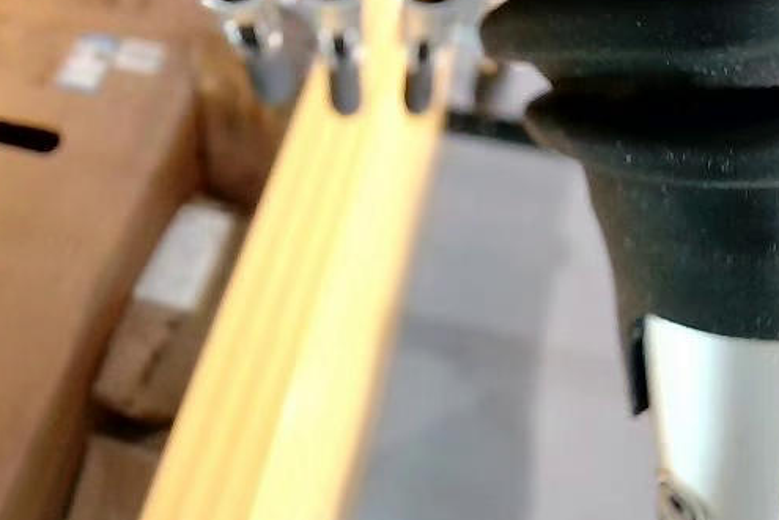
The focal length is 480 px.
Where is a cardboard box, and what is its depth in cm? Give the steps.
Position in the image: (159, 339)
Opposite edges: (128, 417), (210, 204)
Apparent size = √((210 - 128)² + (417 - 204)²) = 228 px
Actual size ≈ 20.9 cm
Distance = focal length · actual size / apparent size = 480 · 20.9 / 228 = 44.0 cm
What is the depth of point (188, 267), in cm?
46.6
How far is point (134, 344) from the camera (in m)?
0.44
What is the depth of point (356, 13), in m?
0.12
